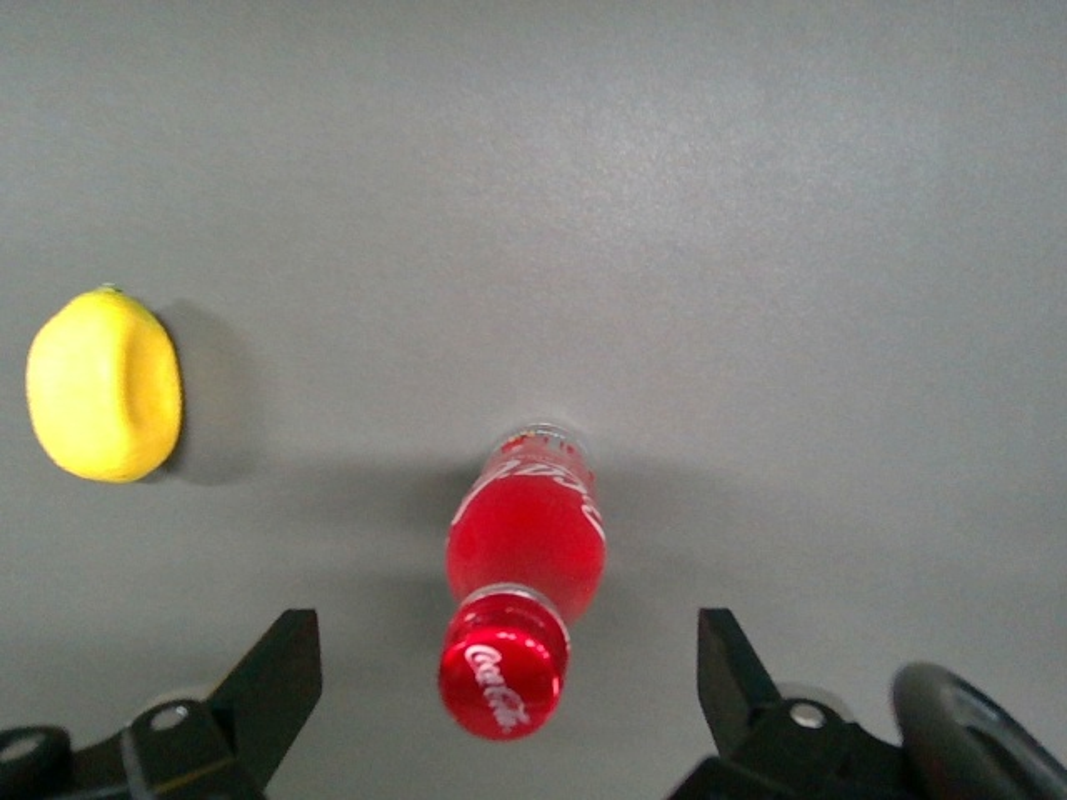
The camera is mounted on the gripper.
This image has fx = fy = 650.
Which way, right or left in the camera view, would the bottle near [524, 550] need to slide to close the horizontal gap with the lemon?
Left

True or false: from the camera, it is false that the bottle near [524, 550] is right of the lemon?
False

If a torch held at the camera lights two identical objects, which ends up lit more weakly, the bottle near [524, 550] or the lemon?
The lemon

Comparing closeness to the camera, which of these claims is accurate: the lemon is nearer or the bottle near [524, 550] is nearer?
The bottle is nearer

